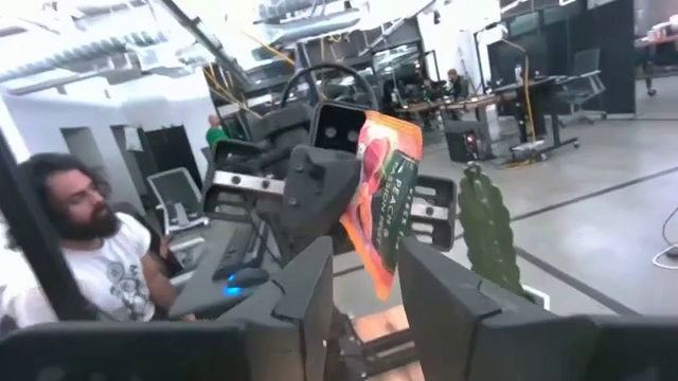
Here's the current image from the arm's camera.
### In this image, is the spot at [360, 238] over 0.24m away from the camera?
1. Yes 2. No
2

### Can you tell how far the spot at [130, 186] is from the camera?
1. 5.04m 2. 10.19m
1

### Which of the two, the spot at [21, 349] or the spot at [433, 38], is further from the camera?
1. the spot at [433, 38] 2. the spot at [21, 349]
1

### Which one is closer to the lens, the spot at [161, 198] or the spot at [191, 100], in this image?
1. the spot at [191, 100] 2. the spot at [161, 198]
2

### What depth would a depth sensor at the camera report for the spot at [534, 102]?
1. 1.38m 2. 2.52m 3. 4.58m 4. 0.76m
3

